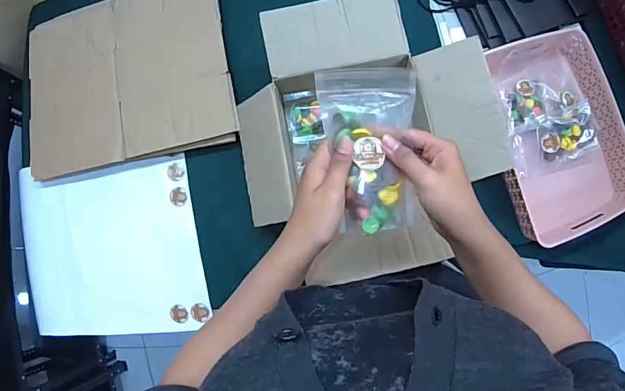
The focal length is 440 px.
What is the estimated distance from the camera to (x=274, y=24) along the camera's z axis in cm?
57.6

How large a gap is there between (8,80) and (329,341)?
1.143 metres

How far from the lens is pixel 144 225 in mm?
686

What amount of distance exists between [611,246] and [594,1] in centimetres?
45.6

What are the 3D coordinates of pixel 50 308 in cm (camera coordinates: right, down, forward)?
(-47.0, 22.8, 67.0)

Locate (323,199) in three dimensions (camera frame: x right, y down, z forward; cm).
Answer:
(1.0, 0.4, 40.6)

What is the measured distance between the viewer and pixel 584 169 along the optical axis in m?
0.630

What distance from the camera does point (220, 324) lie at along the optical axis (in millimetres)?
427

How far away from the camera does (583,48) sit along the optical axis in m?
0.620

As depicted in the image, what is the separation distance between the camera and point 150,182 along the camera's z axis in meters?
0.687

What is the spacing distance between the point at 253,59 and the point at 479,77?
366mm

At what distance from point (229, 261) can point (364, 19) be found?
0.415 m

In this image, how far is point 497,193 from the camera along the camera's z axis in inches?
26.66

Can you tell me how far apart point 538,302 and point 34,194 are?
0.799m

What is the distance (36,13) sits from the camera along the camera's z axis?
72.9 cm

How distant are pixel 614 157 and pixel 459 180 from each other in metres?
0.453

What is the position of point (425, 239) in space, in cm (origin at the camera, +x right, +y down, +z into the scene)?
(13.6, 5.6, 51.7)

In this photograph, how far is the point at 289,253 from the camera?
1.349 feet
